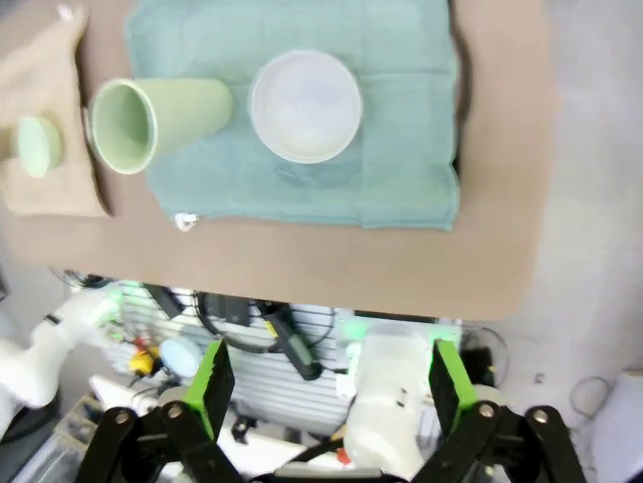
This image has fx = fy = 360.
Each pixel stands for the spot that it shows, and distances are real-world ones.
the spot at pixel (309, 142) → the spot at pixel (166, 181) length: 0.226 metres
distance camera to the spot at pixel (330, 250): 0.474 metres
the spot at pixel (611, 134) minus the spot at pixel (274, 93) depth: 0.622 metres
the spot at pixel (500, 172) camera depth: 0.371 metres
